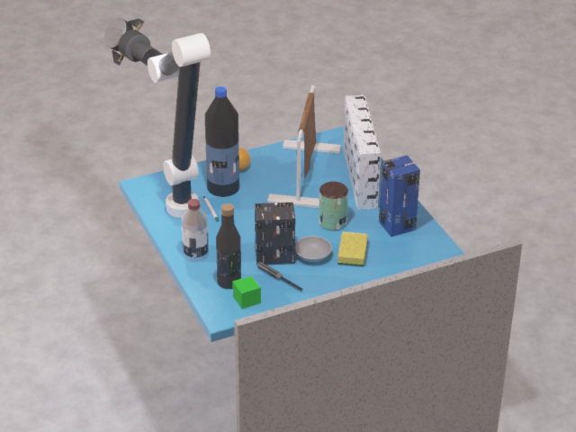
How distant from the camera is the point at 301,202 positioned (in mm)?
3788

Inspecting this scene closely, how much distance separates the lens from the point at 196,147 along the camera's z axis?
16.774 feet

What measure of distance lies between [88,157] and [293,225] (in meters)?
1.703

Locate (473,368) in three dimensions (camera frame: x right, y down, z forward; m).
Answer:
(0.462, 0.379, 3.556)

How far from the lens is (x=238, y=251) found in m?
3.469

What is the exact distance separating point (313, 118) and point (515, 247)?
2.523ft

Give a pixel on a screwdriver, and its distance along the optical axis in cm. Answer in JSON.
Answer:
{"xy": [275, 274], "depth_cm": 354.8}

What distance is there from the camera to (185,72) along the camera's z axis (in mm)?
3412

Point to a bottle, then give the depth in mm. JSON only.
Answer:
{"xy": [222, 146], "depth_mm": 3728}

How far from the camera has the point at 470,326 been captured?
3458 millimetres

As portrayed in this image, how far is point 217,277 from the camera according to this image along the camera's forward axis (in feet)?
11.580

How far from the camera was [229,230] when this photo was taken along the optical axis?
11.249ft

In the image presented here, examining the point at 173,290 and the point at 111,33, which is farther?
the point at 173,290

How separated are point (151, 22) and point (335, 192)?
93.47 inches

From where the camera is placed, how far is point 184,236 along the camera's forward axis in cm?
357.3

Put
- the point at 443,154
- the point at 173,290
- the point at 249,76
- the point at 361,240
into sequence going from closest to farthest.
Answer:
the point at 361,240 < the point at 173,290 < the point at 443,154 < the point at 249,76

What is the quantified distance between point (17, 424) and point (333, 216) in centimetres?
110.4

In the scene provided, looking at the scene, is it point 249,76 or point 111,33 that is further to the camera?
point 249,76

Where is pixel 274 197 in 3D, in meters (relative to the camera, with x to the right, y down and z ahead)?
(-0.035, -0.049, 3.806)
